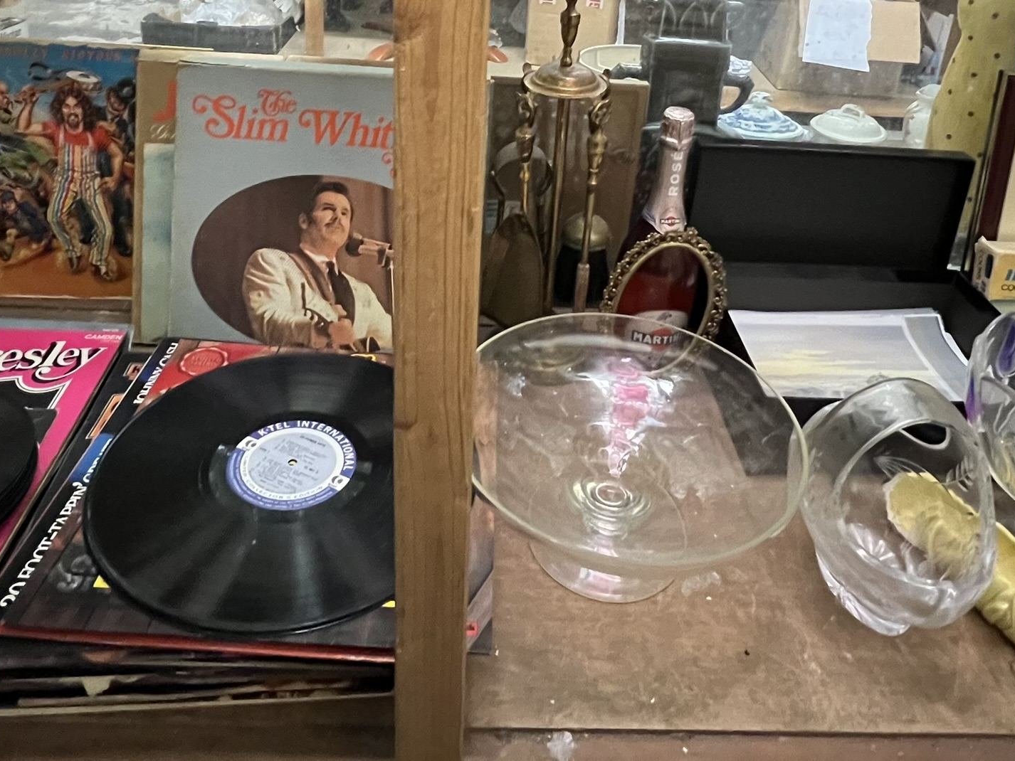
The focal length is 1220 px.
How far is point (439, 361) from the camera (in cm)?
57.8
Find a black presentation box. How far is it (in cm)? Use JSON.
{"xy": [835, 230], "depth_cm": 116.6}
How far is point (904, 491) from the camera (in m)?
0.924
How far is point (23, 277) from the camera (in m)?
1.178
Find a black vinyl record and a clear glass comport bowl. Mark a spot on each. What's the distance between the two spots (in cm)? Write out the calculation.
Black vinyl record: pixel (252, 498), depth ≈ 85.5 cm
Clear glass comport bowl: pixel (628, 452), depth ≈ 99.9 cm
Gap across the image ≈ 27.9 cm
Depth gap = 99.9 − 85.5 = 14.4 cm
Straight-line distance = √(gap across the image² + depth gap²) = √(27.9² + 14.4²) = 31.4 cm
